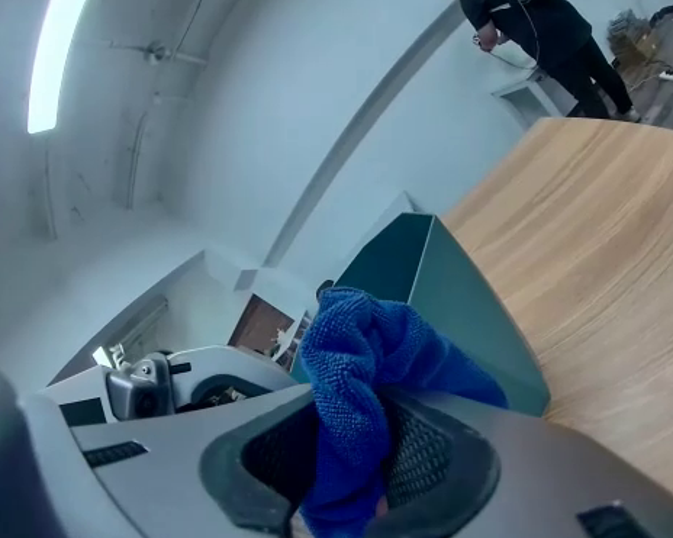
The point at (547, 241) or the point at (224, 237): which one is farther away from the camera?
the point at (224, 237)

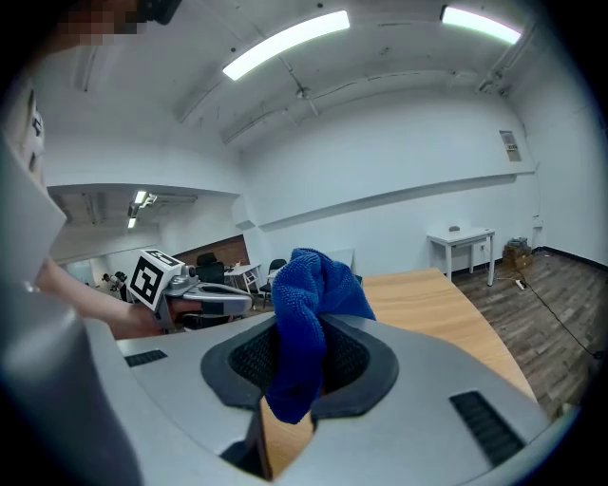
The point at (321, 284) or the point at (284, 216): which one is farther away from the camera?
the point at (284, 216)

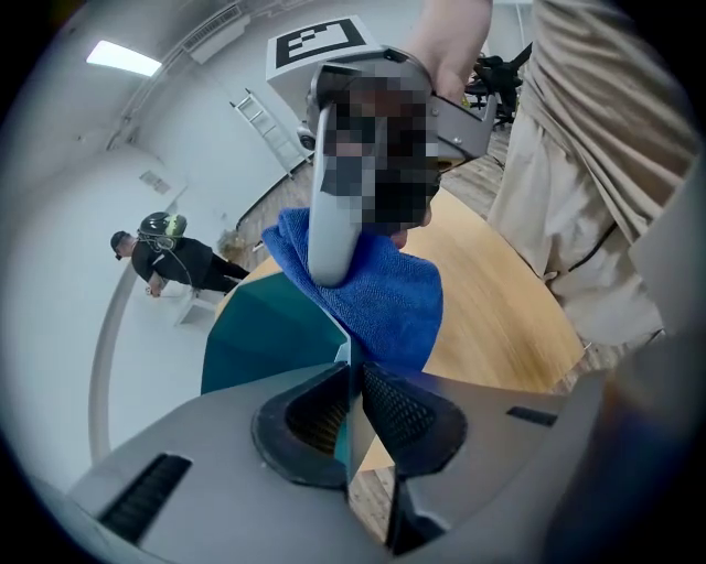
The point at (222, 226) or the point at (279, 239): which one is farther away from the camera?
the point at (222, 226)

